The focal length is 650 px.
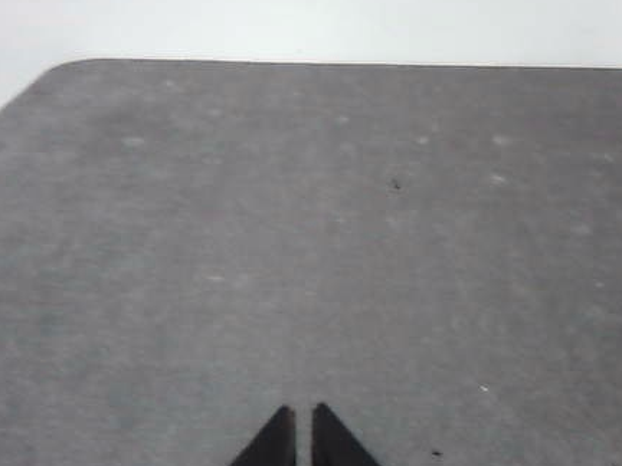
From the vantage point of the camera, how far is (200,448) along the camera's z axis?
272mm

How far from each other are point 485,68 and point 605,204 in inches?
11.88

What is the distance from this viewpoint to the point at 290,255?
40.0cm

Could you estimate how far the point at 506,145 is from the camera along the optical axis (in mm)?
546

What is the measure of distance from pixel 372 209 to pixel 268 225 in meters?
0.07

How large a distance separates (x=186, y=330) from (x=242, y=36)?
1.479 feet

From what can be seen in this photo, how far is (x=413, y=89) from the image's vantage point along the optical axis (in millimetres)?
656

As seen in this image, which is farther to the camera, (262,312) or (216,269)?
(216,269)

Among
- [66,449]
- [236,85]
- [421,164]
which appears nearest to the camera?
[66,449]

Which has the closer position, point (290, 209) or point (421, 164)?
point (290, 209)

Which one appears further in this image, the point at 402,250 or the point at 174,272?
the point at 402,250

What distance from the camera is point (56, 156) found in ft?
1.69

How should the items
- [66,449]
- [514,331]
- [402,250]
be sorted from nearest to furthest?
[66,449] < [514,331] < [402,250]

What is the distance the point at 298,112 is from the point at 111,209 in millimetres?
221

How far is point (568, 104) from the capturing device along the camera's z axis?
627 millimetres

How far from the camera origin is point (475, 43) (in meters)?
0.71

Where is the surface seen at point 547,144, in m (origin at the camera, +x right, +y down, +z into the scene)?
(0.195, -0.073, 0.547)

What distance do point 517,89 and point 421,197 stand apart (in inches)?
10.18

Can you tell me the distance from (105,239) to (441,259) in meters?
0.21

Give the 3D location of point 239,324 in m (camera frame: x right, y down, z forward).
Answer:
(-0.038, 0.048, 0.343)

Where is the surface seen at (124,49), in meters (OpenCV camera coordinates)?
(-0.200, -0.196, 0.713)

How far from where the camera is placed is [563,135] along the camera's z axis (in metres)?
0.56

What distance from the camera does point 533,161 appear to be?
0.52 meters
